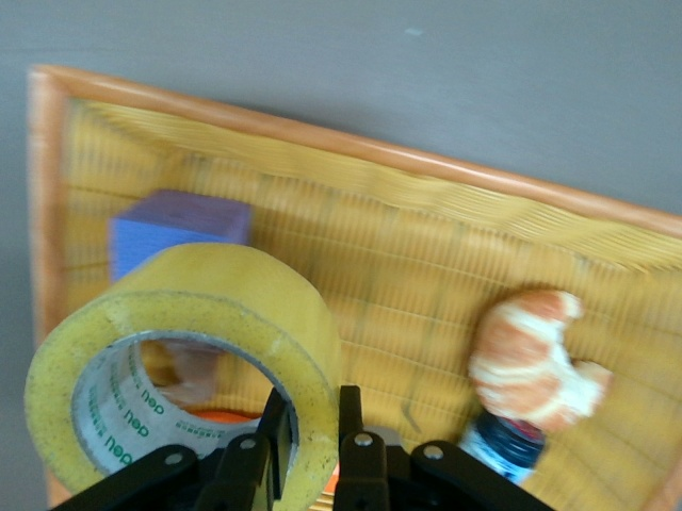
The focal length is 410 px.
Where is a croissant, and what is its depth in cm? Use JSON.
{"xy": [533, 357], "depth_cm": 25.0}
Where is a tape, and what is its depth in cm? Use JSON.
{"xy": [203, 319], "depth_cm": 11.8}
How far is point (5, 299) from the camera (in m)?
0.303
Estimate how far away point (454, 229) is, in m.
0.269
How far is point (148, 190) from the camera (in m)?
0.255
